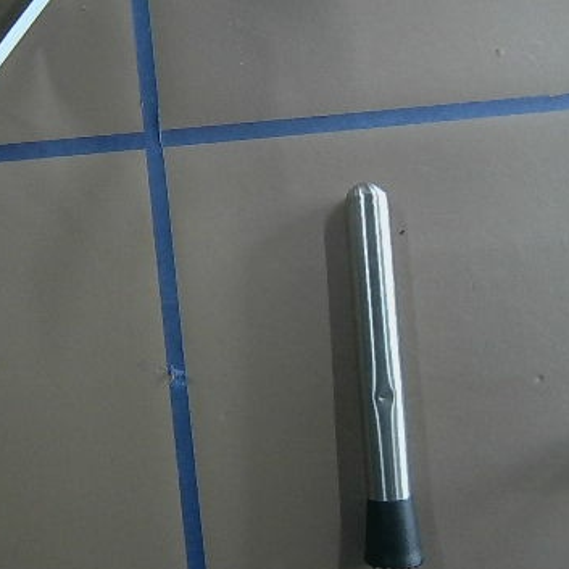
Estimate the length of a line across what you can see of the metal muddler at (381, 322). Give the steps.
Real size: about 20.6 cm
Endpoints: (375, 185), (394, 568)
Size in pixels = sqrt((394 - 375)^2 + (568 - 185)^2) = 383 px
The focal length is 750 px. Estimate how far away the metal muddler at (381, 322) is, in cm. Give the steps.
Distance = focal length * real size / size in pixels = 750 * 20.6 / 383 = 40.3 cm
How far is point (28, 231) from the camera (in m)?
0.418
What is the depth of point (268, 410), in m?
0.421
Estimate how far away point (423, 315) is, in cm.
43.0
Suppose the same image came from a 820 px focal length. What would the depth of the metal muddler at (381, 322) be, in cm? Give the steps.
Distance = focal length * real size / size in pixels = 820 * 20.6 / 383 = 44.1 cm
